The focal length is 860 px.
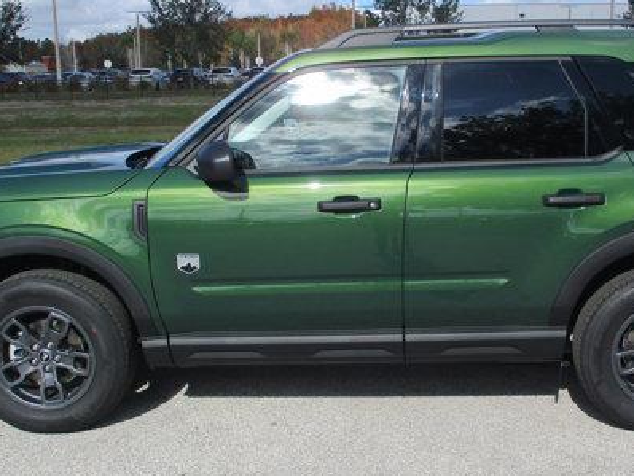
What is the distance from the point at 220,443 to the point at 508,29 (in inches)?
97.7

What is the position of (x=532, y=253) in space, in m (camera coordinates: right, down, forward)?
(0.98, 0.07, 3.84)

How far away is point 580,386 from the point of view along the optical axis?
14.0 feet

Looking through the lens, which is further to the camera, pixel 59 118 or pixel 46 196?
pixel 59 118

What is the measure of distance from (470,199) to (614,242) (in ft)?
2.22

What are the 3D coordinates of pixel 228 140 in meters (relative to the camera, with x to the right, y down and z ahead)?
(-0.41, -0.45, 4.07)

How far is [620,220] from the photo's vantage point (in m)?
3.78

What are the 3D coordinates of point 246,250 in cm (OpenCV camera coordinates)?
(-32, 6, 391)

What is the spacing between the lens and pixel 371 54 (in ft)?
13.2

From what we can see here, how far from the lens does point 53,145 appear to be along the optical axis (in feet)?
61.6

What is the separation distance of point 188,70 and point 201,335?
159 feet

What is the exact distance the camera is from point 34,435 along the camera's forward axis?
4.23 meters

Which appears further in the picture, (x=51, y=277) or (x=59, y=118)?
(x=59, y=118)

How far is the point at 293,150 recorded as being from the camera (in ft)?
13.1

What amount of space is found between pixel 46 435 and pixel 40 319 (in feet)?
1.87

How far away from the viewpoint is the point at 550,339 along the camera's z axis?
13.0 ft

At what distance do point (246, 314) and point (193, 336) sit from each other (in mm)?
284

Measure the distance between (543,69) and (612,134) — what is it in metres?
0.44

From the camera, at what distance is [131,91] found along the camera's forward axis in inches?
1993

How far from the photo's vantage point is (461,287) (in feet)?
12.7

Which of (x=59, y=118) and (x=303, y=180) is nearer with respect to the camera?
(x=303, y=180)
